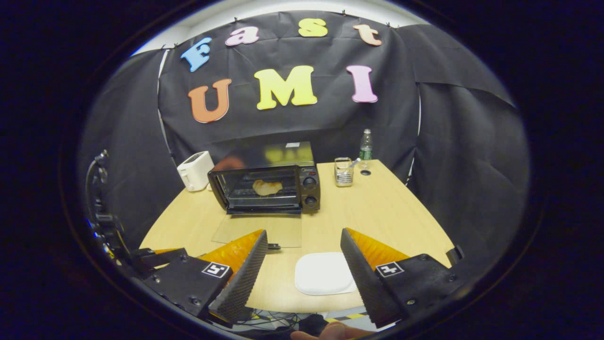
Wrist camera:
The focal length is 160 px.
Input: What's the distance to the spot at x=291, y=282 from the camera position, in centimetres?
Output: about 27.2 cm
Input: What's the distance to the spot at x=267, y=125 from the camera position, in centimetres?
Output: about 84.1 cm
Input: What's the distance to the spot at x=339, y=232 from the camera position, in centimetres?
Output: about 40.9 cm
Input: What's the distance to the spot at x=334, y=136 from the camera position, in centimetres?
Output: about 88.3 cm
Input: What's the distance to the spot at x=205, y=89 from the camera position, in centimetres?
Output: about 63.9 cm
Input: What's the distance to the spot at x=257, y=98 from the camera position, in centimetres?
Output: about 75.3 cm
